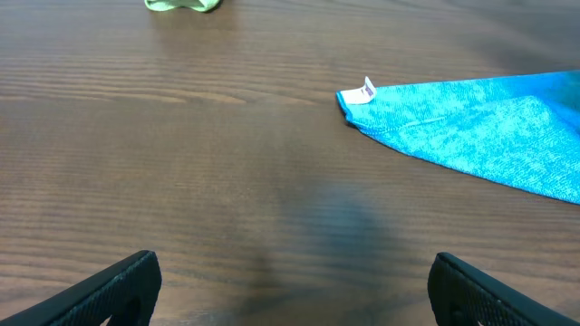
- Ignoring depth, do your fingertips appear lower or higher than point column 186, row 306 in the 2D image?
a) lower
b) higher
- b
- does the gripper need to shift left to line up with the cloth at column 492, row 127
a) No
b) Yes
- a
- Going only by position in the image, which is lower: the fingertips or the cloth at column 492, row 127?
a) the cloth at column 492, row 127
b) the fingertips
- b
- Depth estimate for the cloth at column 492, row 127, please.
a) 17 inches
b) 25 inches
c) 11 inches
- c
